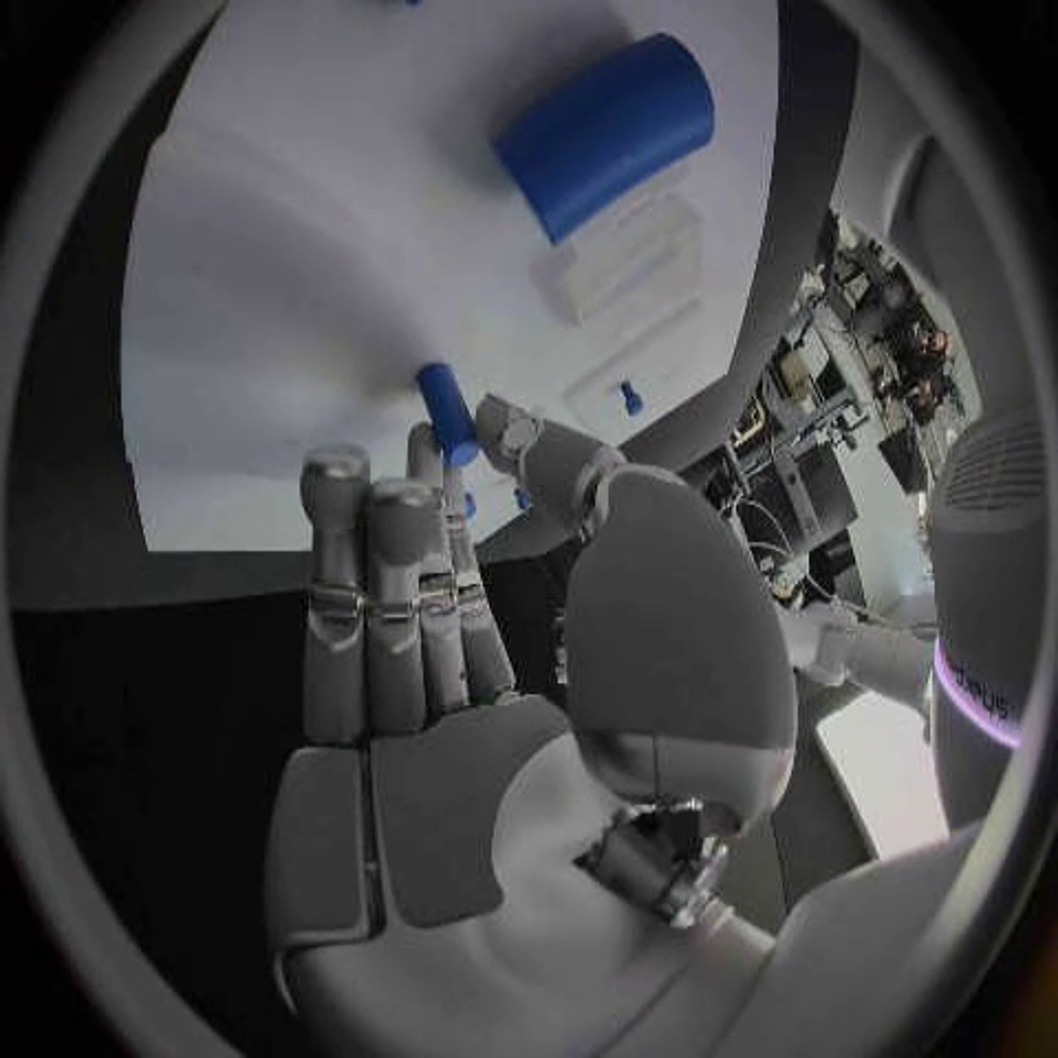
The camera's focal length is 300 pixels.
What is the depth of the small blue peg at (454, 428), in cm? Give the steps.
True size ≈ 4.3 cm
Edges: (432, 365), (466, 463)
Size in pixels = sqrt((466 - 432)^2 + (463 - 365)^2) = 104 px
Depth = focal length * true size / size in pixels = 300 * 4.3 / 104 = 12.4 cm
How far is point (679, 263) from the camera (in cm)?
12.6
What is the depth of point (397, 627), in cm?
8.0
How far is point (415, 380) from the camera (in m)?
0.136
